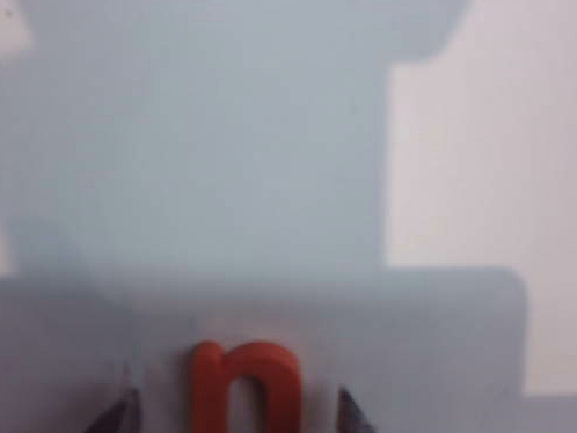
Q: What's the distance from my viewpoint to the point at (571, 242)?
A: 11 cm.
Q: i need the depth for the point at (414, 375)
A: 11 cm.
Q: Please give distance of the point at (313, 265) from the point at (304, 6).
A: 5 cm.
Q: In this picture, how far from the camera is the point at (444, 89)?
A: 10 cm.
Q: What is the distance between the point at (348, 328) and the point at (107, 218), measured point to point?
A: 5 cm.
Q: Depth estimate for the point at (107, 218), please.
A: 10 cm.
